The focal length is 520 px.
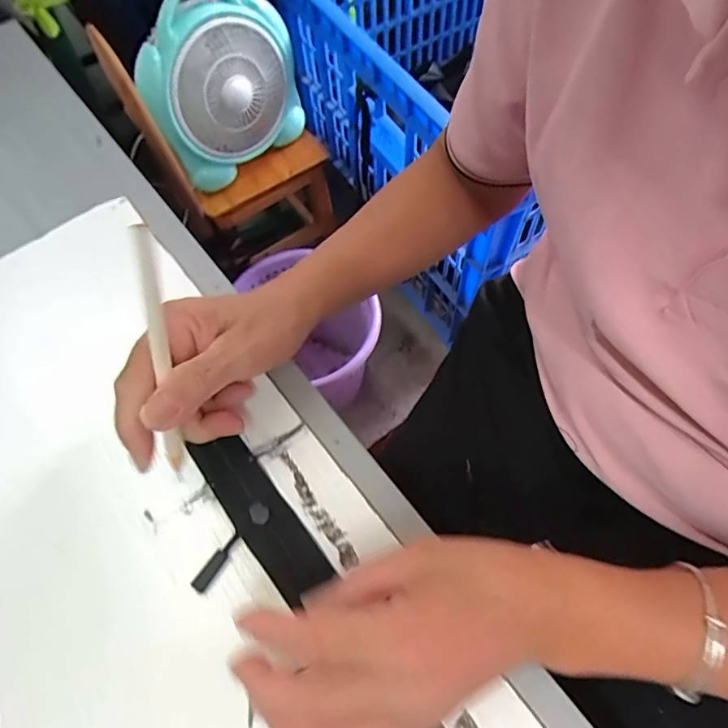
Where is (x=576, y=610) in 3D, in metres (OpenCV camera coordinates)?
(0.100, 0.116, 0.242)

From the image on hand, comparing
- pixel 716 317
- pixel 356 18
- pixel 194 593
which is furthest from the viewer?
pixel 356 18

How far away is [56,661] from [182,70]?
0.669 metres

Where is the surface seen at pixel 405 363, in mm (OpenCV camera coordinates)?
(93, -1, 1157)

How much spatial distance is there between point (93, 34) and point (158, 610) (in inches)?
23.38

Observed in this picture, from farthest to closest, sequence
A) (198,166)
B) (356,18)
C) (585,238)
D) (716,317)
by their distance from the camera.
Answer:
(356,18) → (198,166) → (585,238) → (716,317)

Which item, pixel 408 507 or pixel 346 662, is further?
pixel 408 507

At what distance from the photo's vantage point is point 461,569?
24.4cm

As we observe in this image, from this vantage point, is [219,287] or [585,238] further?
[219,287]

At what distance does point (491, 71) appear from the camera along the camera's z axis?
29.4 cm

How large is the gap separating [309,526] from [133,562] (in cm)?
10.0

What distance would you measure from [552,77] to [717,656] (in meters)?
0.286

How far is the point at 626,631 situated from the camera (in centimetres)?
24.5

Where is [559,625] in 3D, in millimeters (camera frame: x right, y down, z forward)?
(92, 123, 242)

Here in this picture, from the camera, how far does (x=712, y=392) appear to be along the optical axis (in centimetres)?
26.4

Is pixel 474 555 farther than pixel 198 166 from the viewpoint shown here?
No

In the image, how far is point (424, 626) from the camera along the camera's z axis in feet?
0.728

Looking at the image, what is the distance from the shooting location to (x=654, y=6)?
19.7 cm

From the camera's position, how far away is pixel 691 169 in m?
0.208

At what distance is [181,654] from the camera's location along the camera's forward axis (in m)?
0.283

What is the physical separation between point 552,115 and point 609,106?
0.033m

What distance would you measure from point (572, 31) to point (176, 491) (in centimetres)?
31.9

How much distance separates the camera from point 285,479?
0.323 m
